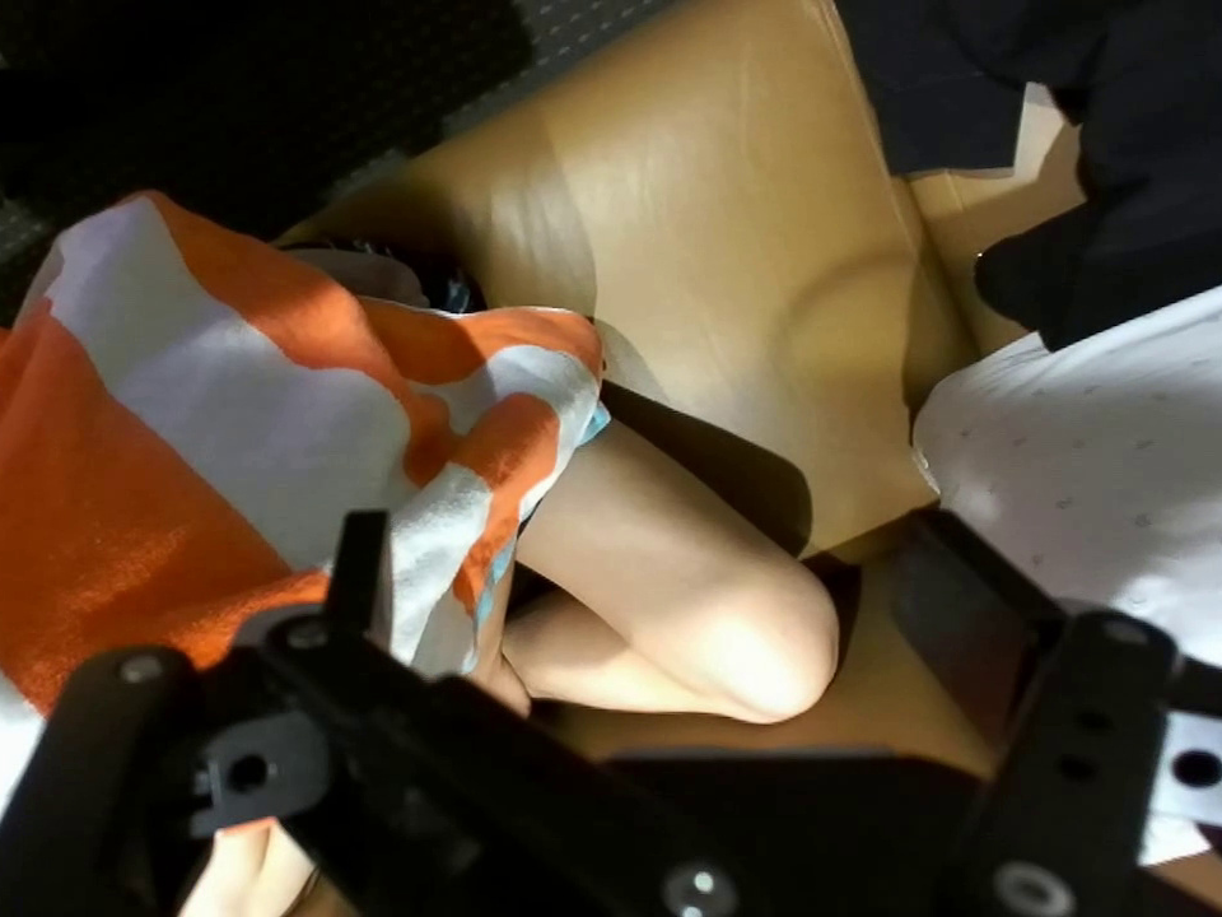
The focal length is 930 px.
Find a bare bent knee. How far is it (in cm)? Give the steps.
Position in the image: (763, 648)
Edges: (763, 572), (763, 721)
Size in the image = 721 - 572 = 149 px
Real size ≈ 11.1 cm
Distance from the camera = focal length × real size / size in the image = 930 × 11.1 / 149 = 69.3 cm
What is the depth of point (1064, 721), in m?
0.092
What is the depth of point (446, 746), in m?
0.088
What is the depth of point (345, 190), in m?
1.229
